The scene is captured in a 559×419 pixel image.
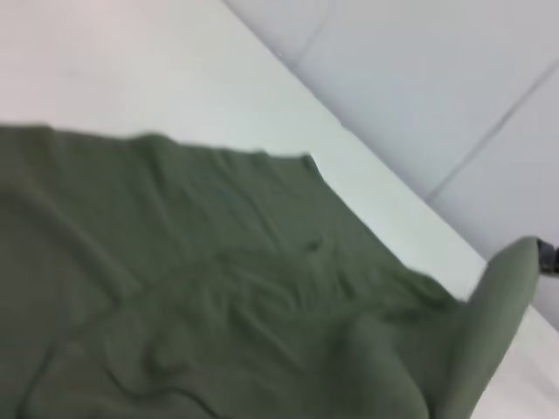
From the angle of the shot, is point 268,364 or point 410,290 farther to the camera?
point 410,290

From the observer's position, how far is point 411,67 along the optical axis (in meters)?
1.000

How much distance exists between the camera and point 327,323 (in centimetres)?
42.4

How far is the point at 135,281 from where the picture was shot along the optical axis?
34.2 centimetres

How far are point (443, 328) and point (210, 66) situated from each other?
1.631 ft

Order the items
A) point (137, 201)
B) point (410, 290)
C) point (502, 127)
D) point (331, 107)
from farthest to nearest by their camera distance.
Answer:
point (331, 107) > point (502, 127) > point (410, 290) > point (137, 201)

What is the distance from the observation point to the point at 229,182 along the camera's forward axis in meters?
0.529

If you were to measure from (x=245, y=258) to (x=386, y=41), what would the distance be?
0.728m

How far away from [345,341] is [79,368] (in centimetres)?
21.3

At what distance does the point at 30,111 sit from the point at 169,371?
247 mm

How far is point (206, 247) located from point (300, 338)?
0.333ft

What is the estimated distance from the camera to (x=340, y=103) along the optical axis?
3.543 feet

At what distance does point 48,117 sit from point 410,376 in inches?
14.11

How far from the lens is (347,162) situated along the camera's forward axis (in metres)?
0.849

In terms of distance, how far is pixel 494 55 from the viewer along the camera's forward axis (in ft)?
3.035

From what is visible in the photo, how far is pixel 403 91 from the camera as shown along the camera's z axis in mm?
1013

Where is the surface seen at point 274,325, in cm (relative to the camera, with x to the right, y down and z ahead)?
(0.1, 8.0, 37.8)

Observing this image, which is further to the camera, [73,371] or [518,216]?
[518,216]

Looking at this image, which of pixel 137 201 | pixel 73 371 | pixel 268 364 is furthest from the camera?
pixel 137 201

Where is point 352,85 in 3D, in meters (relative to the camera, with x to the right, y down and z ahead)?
(0.156, -0.254, 1.064)

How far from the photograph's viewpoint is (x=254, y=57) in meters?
0.993

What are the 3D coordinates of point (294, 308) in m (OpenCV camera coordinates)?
(0.016, 0.074, 0.410)

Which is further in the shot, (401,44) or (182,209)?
(401,44)
